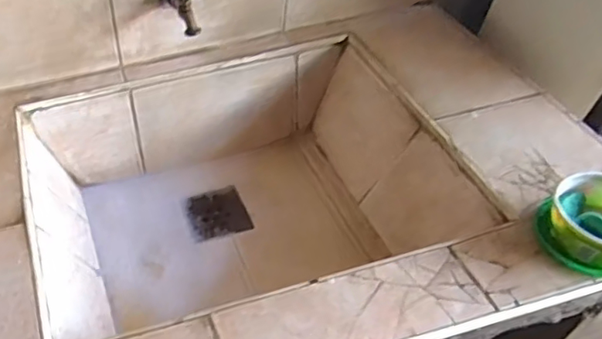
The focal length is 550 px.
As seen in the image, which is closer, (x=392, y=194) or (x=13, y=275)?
(x=13, y=275)

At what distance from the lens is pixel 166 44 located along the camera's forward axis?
0.944 m

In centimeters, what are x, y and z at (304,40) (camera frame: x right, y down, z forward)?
(-0.1, -24.0, 105.3)

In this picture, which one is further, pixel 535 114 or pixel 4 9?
pixel 535 114

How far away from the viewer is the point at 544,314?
753 mm

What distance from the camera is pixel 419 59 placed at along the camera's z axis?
3.316 ft

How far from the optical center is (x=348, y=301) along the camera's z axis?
0.633 m

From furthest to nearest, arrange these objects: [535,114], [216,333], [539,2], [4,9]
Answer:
[539,2], [535,114], [4,9], [216,333]

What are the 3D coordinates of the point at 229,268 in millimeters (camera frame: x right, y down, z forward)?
(-116, 156, 858)

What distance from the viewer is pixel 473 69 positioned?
0.995 metres

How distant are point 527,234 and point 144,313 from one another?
20.33 inches

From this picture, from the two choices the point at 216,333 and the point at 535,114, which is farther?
the point at 535,114

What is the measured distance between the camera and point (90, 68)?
2.979 feet

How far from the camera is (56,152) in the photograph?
2.925 feet

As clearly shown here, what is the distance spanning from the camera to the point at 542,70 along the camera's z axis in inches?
41.58

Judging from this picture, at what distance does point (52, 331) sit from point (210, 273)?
29.4cm

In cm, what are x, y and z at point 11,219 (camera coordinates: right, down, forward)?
(-38.3, 6.6, 66.4)

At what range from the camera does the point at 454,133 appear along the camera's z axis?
87.5cm

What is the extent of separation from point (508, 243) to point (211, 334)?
384 mm

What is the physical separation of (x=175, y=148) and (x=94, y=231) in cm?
21.6

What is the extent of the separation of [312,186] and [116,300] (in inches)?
16.08

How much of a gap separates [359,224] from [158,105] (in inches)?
15.85

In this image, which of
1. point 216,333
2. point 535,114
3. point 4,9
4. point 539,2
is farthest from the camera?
point 539,2
